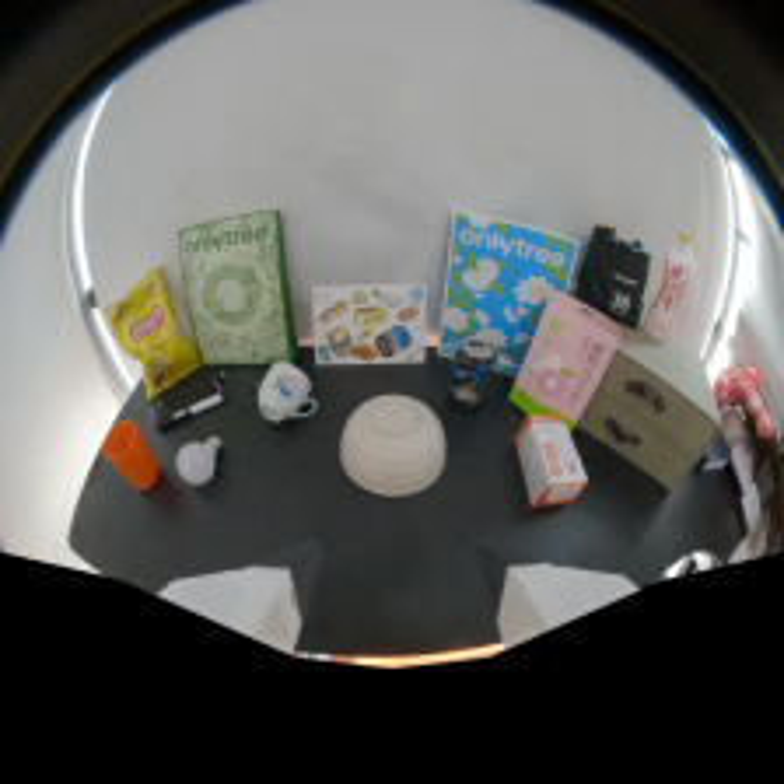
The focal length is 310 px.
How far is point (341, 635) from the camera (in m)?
0.24
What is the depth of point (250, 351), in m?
0.54
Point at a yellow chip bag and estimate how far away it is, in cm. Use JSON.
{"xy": [145, 323], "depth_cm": 42.8}
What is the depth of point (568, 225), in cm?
42.7
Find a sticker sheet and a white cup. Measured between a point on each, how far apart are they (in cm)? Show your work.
Sticker sheet: pixel (362, 323), depth ≈ 54.0 cm
White cup: pixel (285, 390), depth ≈ 41.7 cm
Offset in the image plane ≈ 15.6 cm
Depth offset = 54.0 − 41.7 = 12.3 cm
Total distance = √(offset in the image plane² + depth offset²) = √(15.6² + 12.3²) = 19.9 cm
